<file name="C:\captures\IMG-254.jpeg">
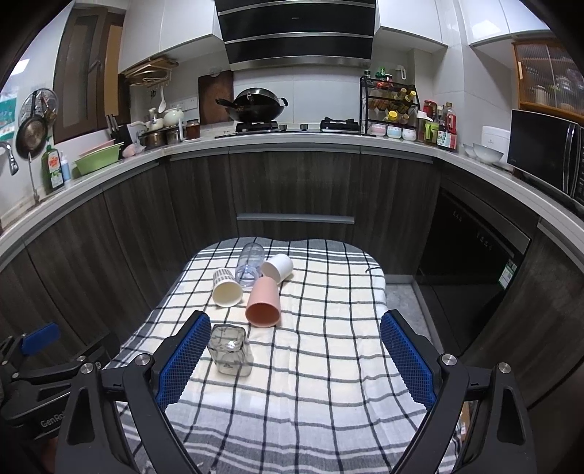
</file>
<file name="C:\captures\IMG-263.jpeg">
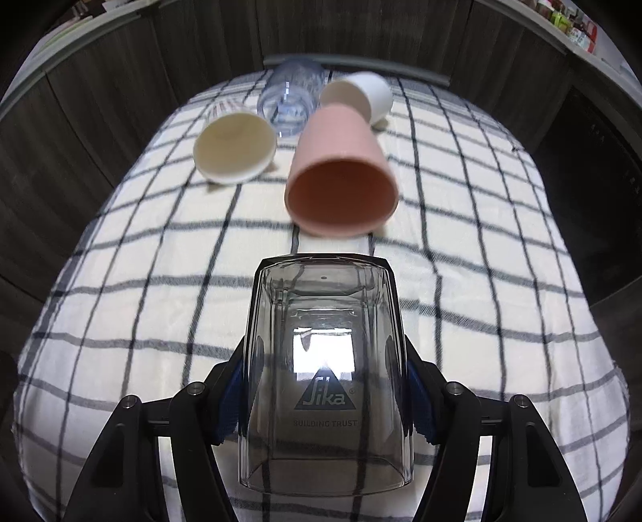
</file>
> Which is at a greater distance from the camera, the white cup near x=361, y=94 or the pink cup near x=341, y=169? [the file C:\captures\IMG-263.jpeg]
white cup
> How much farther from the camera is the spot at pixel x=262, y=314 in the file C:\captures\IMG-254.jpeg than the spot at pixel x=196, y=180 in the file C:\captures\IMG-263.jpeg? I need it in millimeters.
262
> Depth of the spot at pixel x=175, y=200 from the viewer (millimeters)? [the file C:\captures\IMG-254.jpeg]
1094
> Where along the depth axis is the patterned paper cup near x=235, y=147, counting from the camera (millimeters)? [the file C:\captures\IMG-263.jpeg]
185
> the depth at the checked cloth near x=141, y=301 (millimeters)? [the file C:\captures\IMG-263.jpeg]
158
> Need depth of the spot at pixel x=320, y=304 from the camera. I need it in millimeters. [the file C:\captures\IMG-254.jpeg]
529
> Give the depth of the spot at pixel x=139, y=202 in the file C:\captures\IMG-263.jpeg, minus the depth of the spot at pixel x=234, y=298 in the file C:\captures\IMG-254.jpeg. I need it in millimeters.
-319
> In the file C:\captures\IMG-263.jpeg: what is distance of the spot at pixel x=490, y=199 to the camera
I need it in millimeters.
214
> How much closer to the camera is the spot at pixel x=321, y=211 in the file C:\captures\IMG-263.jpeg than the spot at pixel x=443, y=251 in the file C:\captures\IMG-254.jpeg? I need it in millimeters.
673
